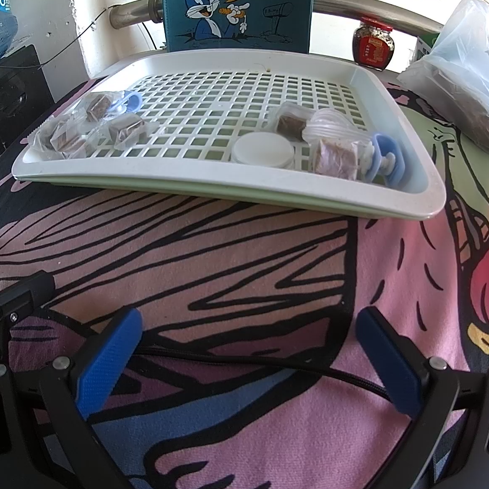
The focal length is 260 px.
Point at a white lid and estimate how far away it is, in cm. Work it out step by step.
Location: (269, 150)
Endpoints: (233, 146), (294, 152)
Apparent size = √((294 − 233)² + (152 − 146)²) = 61 px
Real size ≈ 3.7 cm
Depth = focal length × real size / apparent size = 260 × 3.7 / 61 = 15.8 cm
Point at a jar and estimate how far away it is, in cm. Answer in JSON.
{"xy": [372, 42], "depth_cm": 33.0}
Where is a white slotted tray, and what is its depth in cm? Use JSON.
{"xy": [206, 97], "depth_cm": 22.8}
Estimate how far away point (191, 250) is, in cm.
13.6
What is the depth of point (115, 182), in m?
0.12
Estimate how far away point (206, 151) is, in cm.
16.9
